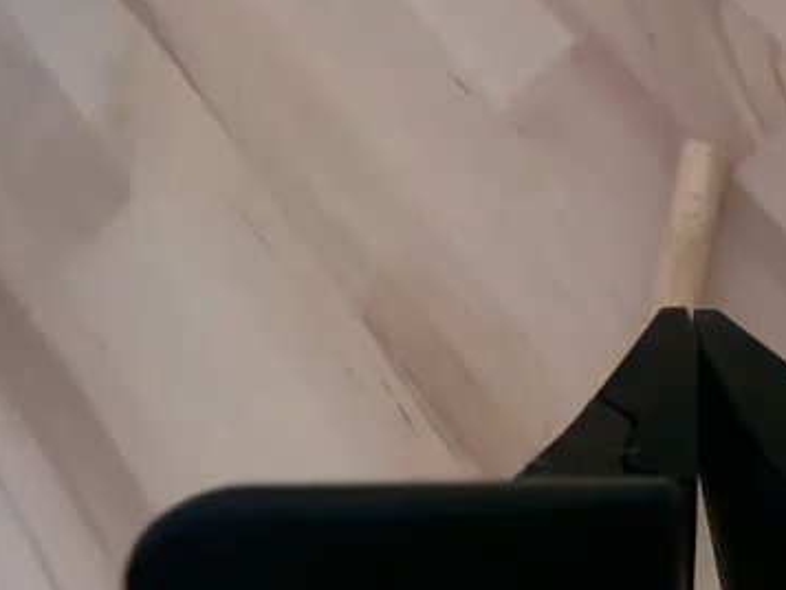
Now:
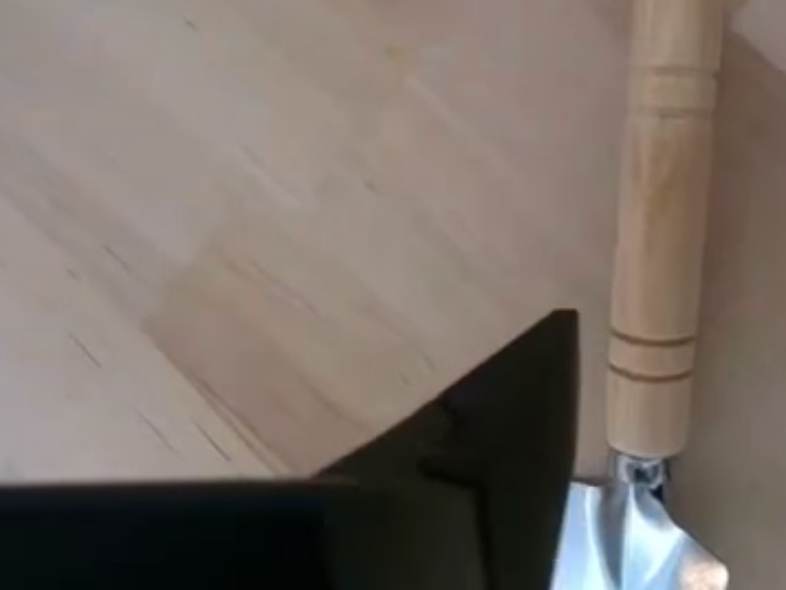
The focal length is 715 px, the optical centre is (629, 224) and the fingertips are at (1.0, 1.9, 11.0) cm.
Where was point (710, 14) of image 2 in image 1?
[719, 165]
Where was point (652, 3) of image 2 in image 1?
[691, 160]
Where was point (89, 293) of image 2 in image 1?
[326, 281]
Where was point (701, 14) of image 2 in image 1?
[716, 166]
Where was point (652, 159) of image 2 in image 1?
[678, 241]
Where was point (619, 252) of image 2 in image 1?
[656, 292]
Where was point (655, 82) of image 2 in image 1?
[687, 200]
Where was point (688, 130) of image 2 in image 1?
[699, 225]
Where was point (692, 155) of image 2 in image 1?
[702, 241]
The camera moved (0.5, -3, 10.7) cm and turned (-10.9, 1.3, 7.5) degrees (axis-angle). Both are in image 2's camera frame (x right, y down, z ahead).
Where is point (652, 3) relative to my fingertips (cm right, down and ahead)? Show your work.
Match in image 1: (691, 160)
Lens distortion: small
Without the rotation = (691, 160) rotated by (10.9, -1.3, -7.5) degrees = (658, 12)
Disparity in y = 12 - 3 = 9 px, too small to triangulate
Depth by eye ~ 13.8 cm
Right of the camera = (x - centre x) * depth / focal length = (652 - 629) * 13.8 / 715 = 0.4 cm
Down from the camera = (y - centre y) * depth / focal length = (3 - 224) * 13.8 / 715 = -4.3 cm
Offset = (right, down, depth) - fingertips = (0.4, -4.3, 13.8) - (1.0, 1.9, 11.0) = (-0.6, -6.2, 2.8) cm
Between the fingers? no
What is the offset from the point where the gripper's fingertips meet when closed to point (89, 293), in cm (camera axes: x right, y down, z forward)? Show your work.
Match in image 1: (326, 281)
Lens distortion: small
Without the rotation = (326, 281) rotated by (10.9, -1.3, -7.5) degrees = (309, 185)
Disparity in x = 309 - 89 = 220 px
Pixels from centre = 309 - 629 = -320 px
Depth = (focal length * move right - pixels from centre * move ahead) / disparity = (715 * 0.5 - (-320) * 10.7) / 220 = (357.5 - (-3424)) / 220 = 3781.5 / 220 = 17.2 cm
Right of the camera ~ -13.2 cm
Down from the camera ~ 1.7 cm
Offset = (right, down, depth) - fingertips = (-13.2, 1.7, 17.2) - (1.0, 1.9, 11.0) = (-14.2, -0.2, 6.2) cm
Between the fingers? no
